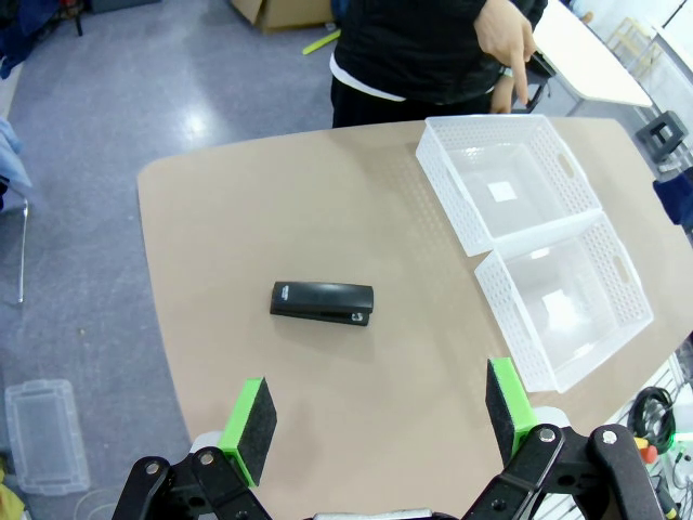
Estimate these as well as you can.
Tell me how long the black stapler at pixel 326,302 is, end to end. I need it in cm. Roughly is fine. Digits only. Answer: 11
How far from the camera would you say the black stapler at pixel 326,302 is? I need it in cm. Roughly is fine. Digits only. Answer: 43
